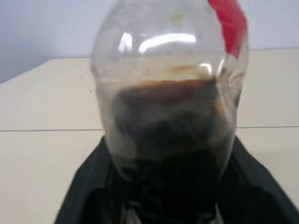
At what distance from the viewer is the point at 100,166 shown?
6.4 centimetres

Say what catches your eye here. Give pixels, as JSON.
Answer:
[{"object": "dark drink", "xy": [168, 140]}]

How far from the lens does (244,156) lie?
0.07m

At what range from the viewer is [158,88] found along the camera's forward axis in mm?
88
